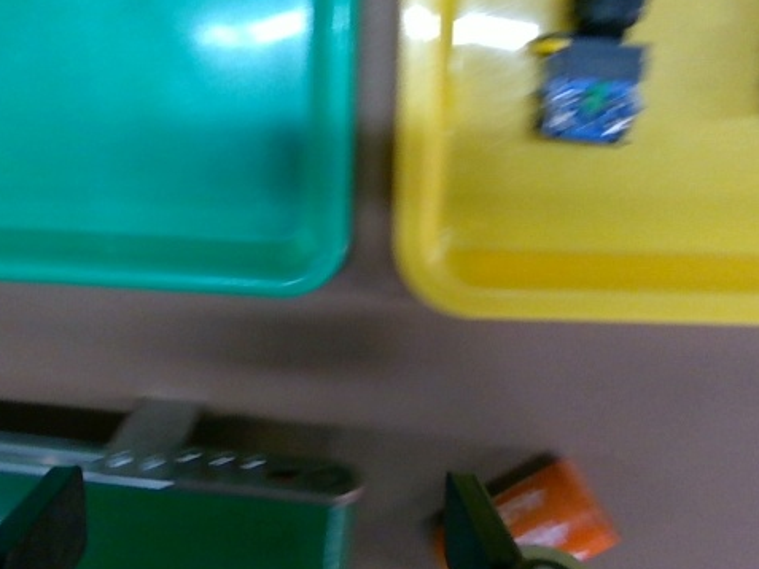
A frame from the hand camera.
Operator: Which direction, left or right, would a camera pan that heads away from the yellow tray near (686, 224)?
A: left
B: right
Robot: A
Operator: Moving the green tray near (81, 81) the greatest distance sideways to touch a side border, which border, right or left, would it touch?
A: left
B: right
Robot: B
